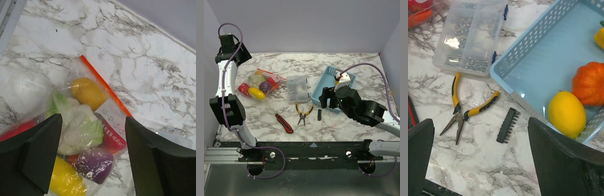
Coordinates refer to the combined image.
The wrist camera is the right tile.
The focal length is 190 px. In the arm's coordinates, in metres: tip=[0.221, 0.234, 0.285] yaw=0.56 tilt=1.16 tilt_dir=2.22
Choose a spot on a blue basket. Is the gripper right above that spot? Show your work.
Blue basket: at (535, 38)
Where the gripper would land: (511, 141)
Offset right in the picture ≈ 0.065 m
Offset up in the picture ≈ 0.212 m
Picture right, in the arm's axes = (cos(yaw), sin(yaw)) = (cos(0.56), sin(0.56)) = (0.847, 0.531)
Picture up, in the arm's axes = (-sin(yaw), cos(yaw)) = (-0.531, 0.847)
Move = offset right × picture right + offset up × picture up = 0.065 × (0.847, 0.531) + 0.212 × (-0.531, 0.847) = (-0.058, 0.214) m
Target = tip + move = (0.221, 0.234) + (-0.058, 0.214) = (0.163, 0.448) m
Distance to move = √((-0.058)² + 0.214²) = 0.222 m
Lined up (within 0.02 m)? 0.222 ≥ 0.02, so no
